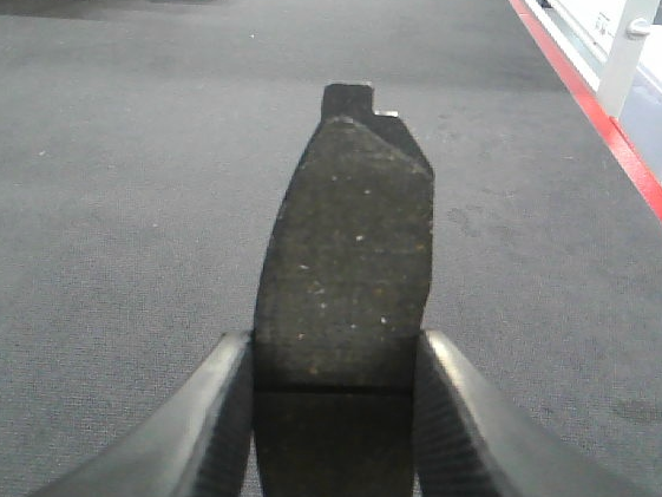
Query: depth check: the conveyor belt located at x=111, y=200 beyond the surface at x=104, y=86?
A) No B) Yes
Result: A) No
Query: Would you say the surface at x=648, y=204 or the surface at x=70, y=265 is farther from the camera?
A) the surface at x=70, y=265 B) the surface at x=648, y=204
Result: B) the surface at x=648, y=204
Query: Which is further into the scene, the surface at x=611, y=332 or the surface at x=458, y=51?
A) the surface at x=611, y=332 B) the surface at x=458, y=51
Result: B) the surface at x=458, y=51
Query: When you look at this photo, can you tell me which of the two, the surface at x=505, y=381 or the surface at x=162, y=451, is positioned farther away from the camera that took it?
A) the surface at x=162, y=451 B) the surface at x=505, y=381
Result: B) the surface at x=505, y=381
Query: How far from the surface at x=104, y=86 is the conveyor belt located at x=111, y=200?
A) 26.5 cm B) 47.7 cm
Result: A) 26.5 cm
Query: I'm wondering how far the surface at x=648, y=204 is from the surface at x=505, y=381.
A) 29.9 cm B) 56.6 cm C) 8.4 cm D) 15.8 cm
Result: A) 29.9 cm
